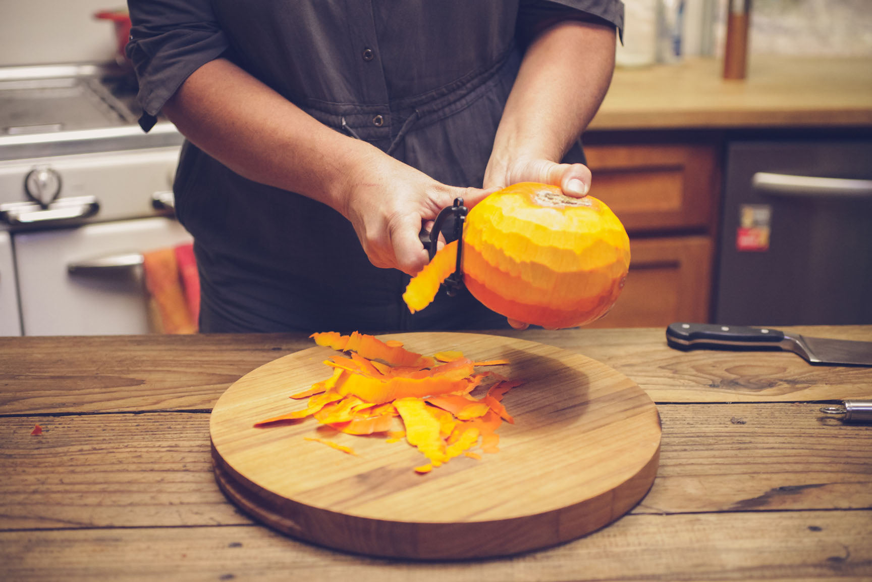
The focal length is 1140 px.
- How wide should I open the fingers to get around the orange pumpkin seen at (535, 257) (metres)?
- approx. 0.122 metres
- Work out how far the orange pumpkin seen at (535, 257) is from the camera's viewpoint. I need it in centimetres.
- approx. 96.7 centimetres
